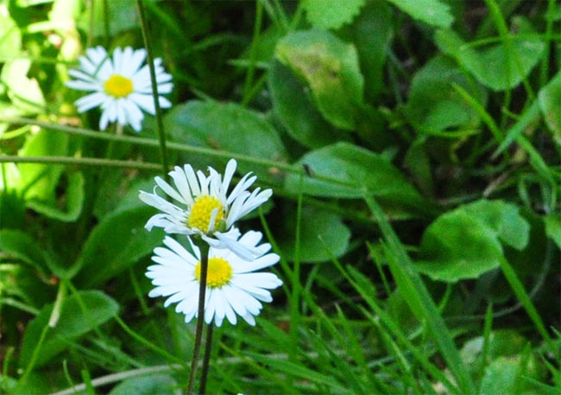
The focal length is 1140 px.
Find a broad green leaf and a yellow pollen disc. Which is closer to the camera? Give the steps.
Broad green leaf: pixel (352, 174), depth ≈ 26.3 cm
Yellow pollen disc: pixel (216, 272), depth ≈ 19.8 cm
Compare the depths: 19.8 < 26.3
Closer to the camera: yellow pollen disc
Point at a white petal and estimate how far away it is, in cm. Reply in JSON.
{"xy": [257, 264], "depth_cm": 19.7}
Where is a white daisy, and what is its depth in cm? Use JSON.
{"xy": [220, 283], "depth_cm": 19.7}
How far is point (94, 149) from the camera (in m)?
0.28
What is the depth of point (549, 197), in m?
0.26
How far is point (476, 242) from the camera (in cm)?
24.7
